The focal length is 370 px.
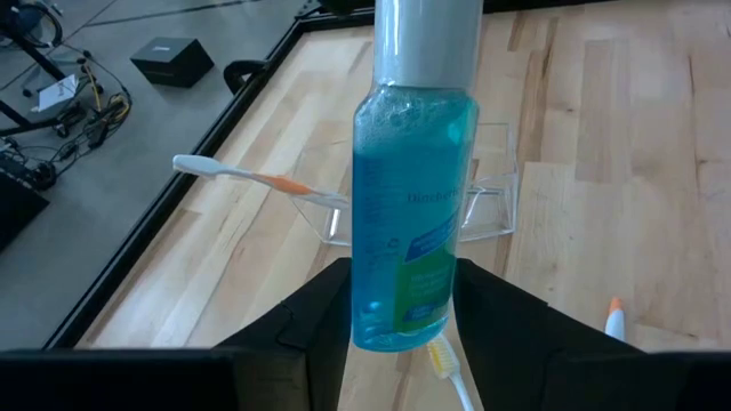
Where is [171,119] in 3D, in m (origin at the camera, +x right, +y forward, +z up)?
(-1.305, 2.436, 0.594)

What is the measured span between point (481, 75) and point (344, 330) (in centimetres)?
43.7

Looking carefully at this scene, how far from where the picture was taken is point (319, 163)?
44.5 centimetres

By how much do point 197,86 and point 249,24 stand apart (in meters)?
0.749

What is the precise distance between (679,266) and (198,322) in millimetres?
409

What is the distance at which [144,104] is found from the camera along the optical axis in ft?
8.791

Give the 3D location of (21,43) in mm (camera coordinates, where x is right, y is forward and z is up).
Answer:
(-2554, 2698, 1212)

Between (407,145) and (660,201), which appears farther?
(660,201)

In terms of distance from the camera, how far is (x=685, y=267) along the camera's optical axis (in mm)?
264

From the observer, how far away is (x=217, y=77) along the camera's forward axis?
259.8 centimetres

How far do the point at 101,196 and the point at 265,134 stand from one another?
85.28 inches

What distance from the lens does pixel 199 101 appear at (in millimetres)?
2475

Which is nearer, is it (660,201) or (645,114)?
(660,201)

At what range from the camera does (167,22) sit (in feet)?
11.536

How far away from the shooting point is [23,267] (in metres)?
1.954

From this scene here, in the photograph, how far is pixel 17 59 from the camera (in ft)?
10.930

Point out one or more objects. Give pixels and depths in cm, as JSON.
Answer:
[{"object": "leaning toothbrush", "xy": [234, 171], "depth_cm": 27.8}, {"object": "small blue tube", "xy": [408, 195], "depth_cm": 8.2}]

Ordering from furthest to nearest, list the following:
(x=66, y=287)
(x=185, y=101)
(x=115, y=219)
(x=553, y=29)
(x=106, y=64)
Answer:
(x=106, y=64), (x=185, y=101), (x=115, y=219), (x=66, y=287), (x=553, y=29)
